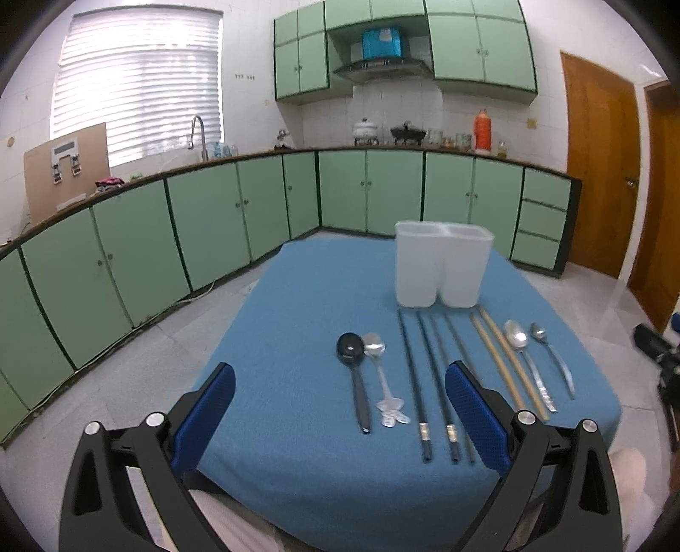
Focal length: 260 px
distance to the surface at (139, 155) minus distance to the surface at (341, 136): -1181mm
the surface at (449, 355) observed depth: 308mm
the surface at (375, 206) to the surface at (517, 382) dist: 1940mm
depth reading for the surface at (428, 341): 333mm
